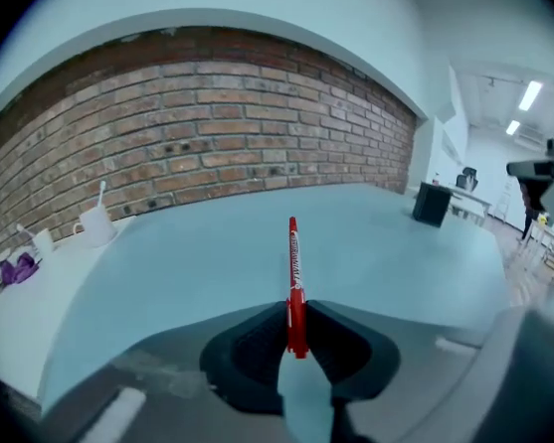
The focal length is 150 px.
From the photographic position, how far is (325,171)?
2.451ft

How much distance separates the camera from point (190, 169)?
0.499 meters

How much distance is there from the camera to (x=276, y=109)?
1.750 feet

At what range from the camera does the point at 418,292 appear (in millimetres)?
151

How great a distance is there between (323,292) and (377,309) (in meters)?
0.072

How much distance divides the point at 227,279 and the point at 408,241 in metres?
0.372

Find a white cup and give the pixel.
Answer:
(95, 228)

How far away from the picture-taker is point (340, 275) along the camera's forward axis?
0.664 ft

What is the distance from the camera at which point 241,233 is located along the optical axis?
12.74 inches

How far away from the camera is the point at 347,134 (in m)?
0.715

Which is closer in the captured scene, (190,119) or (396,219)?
(396,219)

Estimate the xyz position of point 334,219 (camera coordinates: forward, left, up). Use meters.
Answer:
(0.381, -0.153, 0.007)

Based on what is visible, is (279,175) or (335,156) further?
(335,156)

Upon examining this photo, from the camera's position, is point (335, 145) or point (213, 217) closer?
point (213, 217)

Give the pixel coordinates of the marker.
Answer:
(293, 266)

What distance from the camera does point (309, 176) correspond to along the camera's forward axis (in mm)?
721

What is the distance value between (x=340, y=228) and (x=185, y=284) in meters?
0.323

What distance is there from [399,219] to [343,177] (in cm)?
51.2

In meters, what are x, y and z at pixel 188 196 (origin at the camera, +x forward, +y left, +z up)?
(0.530, 0.336, 0.097)
